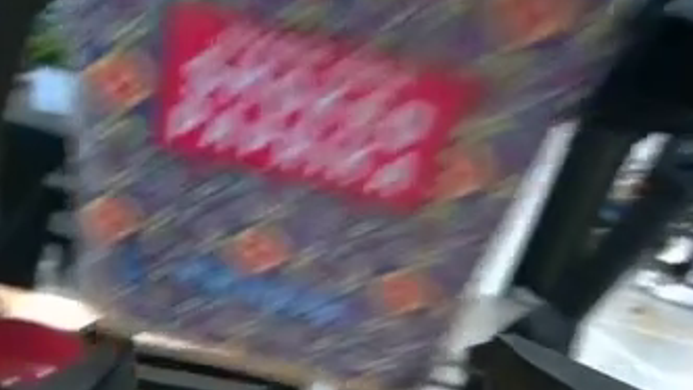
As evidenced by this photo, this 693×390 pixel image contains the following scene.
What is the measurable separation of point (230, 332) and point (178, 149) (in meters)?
0.032

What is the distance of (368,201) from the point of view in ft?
0.296

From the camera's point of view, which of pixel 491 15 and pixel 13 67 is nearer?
pixel 491 15

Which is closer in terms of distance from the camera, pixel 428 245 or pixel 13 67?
pixel 428 245

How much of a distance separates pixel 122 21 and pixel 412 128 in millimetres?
37

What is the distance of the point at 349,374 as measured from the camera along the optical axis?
4.22 inches

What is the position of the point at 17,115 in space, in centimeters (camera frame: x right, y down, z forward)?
(-51.8, -12.7, 101.4)

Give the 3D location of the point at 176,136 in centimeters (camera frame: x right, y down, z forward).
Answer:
(-2.3, -0.8, 8.8)

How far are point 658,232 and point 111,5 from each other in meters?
0.744

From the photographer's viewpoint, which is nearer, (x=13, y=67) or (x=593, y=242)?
(x=13, y=67)

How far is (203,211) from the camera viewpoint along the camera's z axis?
0.094 metres

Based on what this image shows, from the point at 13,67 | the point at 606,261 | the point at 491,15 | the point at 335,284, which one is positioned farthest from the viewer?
the point at 606,261

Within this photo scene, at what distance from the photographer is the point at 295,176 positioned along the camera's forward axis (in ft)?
0.293

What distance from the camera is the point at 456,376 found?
2.781 feet

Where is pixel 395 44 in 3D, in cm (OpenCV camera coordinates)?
(0.5, -1.7, 7.8)

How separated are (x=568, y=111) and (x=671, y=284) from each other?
5.448 m

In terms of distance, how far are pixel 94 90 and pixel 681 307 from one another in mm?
5471

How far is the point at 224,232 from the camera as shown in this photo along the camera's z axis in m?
0.095

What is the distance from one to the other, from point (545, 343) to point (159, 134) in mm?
734

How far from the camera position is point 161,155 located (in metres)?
0.089

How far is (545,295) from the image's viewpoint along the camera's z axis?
793mm

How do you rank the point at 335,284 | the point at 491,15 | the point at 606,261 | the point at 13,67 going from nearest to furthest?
the point at 491,15 < the point at 335,284 < the point at 13,67 < the point at 606,261

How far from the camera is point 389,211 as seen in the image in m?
0.091
